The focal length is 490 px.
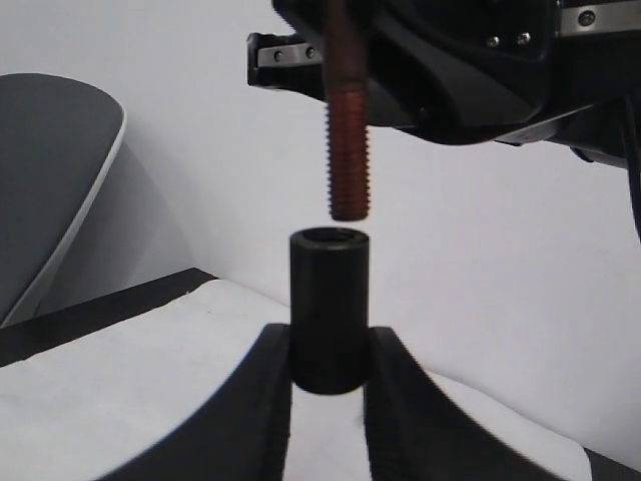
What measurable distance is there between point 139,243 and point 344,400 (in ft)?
1.575

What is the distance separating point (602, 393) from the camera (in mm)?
616

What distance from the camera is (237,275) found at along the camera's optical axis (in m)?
0.811

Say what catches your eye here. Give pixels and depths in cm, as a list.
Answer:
- black sleeve [329,290]: 10.4 cm
- copper bolt [347,151]: 10.7 cm

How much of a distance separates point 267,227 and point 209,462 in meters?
0.709

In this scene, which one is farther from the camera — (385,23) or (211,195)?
(211,195)

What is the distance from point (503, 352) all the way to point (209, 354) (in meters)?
0.379

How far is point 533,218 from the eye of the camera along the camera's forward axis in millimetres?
609

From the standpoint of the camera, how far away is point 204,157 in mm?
785

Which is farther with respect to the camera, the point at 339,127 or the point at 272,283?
the point at 272,283

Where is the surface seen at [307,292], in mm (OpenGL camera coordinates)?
(-3, -16, -105)

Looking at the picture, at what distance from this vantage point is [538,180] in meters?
0.598

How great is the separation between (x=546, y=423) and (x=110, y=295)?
606mm

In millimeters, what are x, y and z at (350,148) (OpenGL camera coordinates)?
(6, 15, -106)

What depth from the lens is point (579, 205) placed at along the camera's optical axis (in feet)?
1.924

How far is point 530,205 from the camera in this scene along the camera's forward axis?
1.994ft

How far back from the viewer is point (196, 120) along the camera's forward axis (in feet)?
2.536

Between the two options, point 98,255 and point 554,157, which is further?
point 98,255
